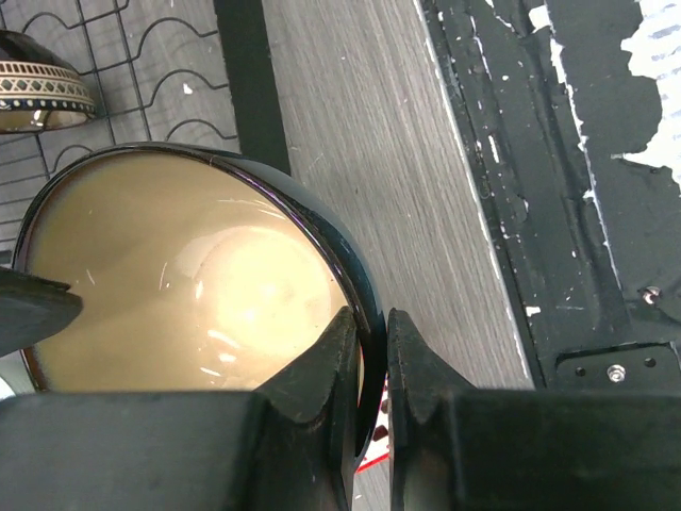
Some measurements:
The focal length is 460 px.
Along the camera's viewing axis, the point at (88,193) is 14.5 centimetres out.
Along the camera's viewing axis, the point at (438,379) is 8.2 centimetres out.
Along the camera's viewing axis, the point at (431,170) is 30.4 centimetres out.
